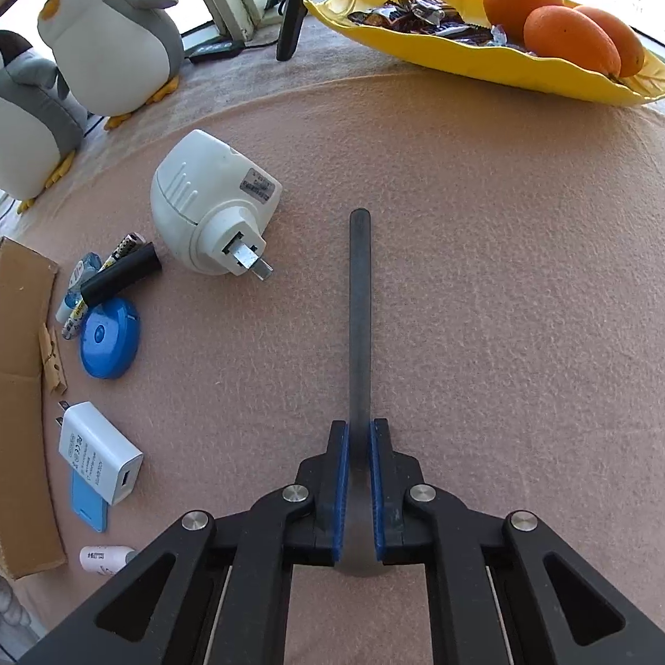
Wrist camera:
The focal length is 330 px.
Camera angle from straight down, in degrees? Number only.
18
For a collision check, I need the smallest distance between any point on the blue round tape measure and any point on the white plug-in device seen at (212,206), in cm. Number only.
5.8
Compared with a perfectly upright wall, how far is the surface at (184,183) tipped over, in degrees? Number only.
77
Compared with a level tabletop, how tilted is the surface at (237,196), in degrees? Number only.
81
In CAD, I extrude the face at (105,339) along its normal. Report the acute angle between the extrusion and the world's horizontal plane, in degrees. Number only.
88
